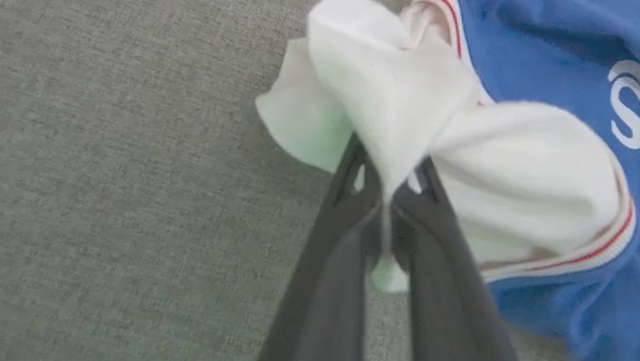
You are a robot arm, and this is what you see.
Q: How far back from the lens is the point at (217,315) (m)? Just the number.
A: 0.149
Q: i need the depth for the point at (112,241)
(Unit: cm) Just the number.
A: 14.5
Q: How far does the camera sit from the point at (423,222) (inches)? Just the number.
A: 3.0
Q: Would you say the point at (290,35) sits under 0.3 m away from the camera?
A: Yes.
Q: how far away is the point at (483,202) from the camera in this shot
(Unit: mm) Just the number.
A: 110
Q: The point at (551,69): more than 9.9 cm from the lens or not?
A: Yes.
